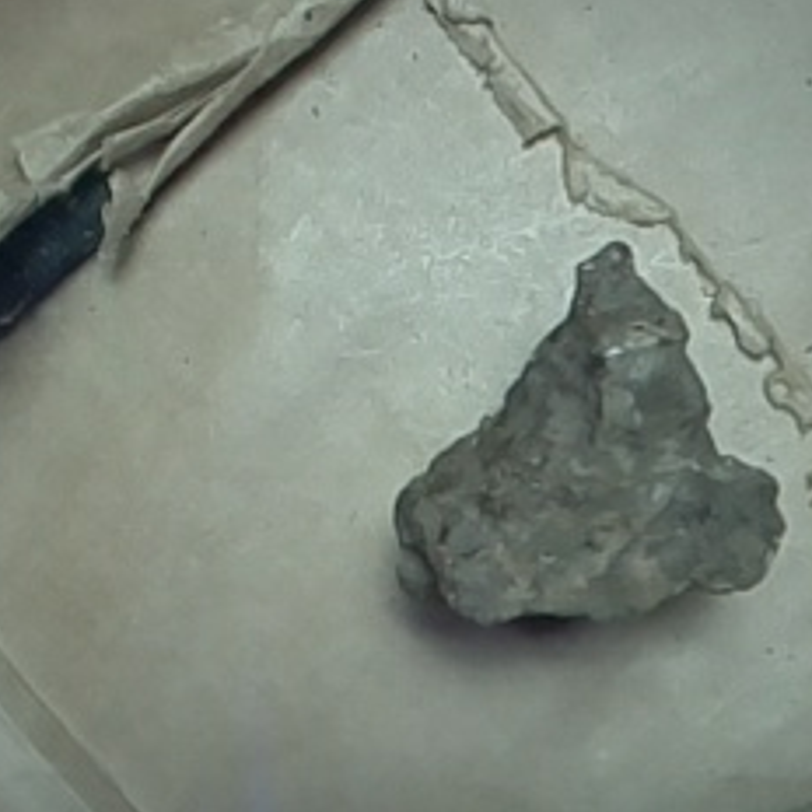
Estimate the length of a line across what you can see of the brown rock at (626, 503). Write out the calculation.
Real span: about 2.8 cm
Endpoints: (501, 404), (734, 589)
Apparent span = sqrt((734 - 501)^2 + (589 - 404)^2) = 298 px
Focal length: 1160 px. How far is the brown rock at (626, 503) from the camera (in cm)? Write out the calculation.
Distance = focal length * real span / apparent span = 1160 * 2.8 / 298 = 10.9 cm
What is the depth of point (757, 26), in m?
0.133
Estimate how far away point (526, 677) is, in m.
0.134
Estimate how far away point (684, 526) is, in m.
0.107
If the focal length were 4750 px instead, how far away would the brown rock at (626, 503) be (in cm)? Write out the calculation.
Distance = focal length * real span / apparent span = 4750 * 2.8 / 298 = 44.6 cm
